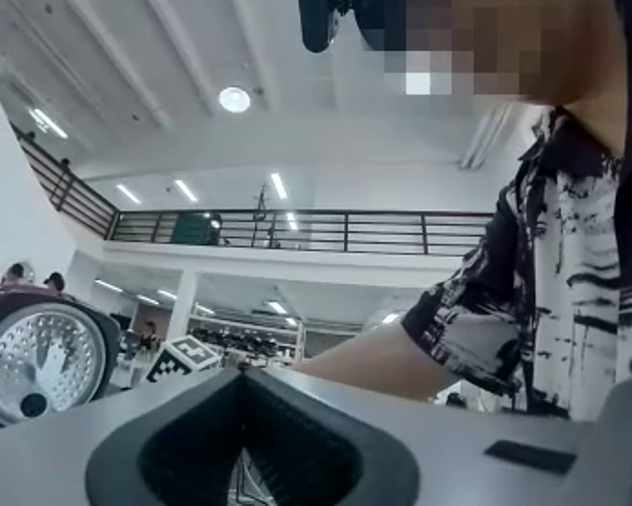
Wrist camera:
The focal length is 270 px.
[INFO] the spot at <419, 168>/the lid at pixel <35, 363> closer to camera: the lid at pixel <35, 363>
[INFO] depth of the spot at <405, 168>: 17.6 ft
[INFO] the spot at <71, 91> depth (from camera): 14.1 ft
